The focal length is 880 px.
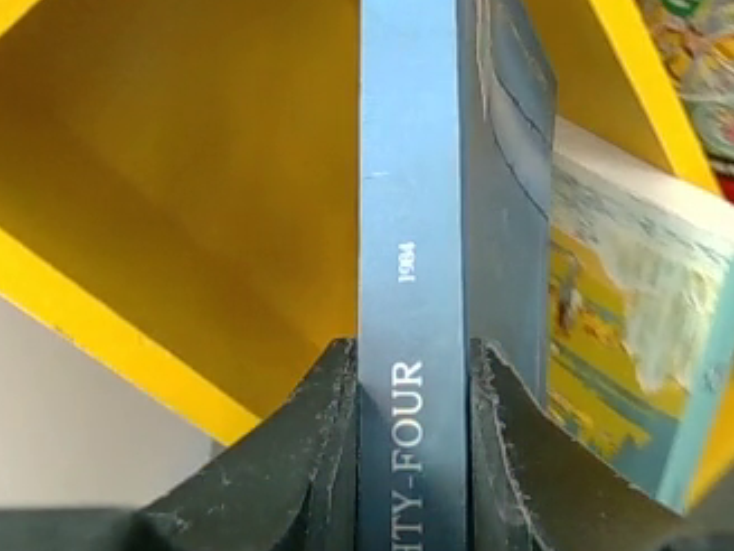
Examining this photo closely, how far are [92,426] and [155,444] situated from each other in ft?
0.153

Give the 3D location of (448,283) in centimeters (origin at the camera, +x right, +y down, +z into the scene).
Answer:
(1.1, 0.1, 12.2)

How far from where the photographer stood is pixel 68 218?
25.6cm

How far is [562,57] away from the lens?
0.905 feet

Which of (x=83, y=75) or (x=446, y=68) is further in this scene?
(x=83, y=75)

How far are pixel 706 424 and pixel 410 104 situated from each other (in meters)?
0.207

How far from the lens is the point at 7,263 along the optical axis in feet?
0.633

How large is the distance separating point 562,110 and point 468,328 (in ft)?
0.683

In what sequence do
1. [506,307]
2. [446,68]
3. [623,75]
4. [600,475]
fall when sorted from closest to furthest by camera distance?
[600,475]
[446,68]
[506,307]
[623,75]

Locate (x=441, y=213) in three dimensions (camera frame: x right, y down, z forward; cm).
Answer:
(1.1, -0.9, 12.4)

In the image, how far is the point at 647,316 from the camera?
27.8 centimetres

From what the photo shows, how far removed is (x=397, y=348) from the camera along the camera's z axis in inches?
4.78

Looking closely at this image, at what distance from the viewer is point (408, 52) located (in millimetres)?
130

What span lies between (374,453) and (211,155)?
345 millimetres

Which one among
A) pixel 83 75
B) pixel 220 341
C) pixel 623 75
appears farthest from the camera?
pixel 83 75

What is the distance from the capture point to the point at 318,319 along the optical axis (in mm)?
512

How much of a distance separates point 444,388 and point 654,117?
17.9 cm

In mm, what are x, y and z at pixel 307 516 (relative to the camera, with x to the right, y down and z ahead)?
(-5, 21, 79)

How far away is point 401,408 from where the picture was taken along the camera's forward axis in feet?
0.392

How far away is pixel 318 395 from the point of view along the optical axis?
0.116 metres

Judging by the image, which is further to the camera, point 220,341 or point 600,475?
point 220,341

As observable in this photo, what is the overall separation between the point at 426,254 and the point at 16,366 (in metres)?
0.438

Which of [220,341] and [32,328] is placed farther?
[32,328]
